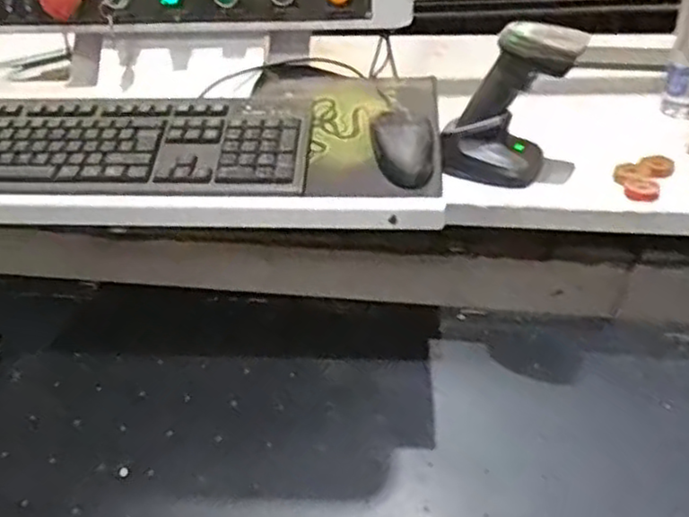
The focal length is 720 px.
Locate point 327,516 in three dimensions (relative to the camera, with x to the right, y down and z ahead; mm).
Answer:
(-15, 219, 614)

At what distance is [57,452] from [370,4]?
1.903 feet

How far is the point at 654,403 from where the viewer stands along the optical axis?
729mm

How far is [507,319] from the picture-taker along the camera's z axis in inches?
33.64

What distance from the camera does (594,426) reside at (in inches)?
27.94

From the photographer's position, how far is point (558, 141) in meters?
0.887

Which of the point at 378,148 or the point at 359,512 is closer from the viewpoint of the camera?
the point at 359,512

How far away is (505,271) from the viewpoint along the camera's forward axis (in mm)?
1184

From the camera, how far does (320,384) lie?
0.749 m

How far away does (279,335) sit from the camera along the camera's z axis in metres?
0.841

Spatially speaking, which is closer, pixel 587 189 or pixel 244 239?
pixel 587 189

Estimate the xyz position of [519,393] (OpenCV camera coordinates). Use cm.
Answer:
(17.9, 13.8, 75.0)

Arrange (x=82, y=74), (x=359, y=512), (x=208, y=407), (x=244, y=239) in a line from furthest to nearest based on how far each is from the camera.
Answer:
1. (x=244, y=239)
2. (x=82, y=74)
3. (x=208, y=407)
4. (x=359, y=512)

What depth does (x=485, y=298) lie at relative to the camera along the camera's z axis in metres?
1.183

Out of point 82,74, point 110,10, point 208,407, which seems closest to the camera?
point 208,407

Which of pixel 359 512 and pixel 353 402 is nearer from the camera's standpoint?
pixel 359 512

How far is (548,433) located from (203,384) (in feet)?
1.140

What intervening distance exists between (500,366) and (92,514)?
43.4cm

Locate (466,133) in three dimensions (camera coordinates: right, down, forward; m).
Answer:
(0.138, -0.142, 0.829)

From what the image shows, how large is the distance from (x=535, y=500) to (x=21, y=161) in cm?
57.7

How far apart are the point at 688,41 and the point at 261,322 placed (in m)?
0.633

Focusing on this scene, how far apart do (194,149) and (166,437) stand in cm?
28.8

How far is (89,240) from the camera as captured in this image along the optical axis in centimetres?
122.6
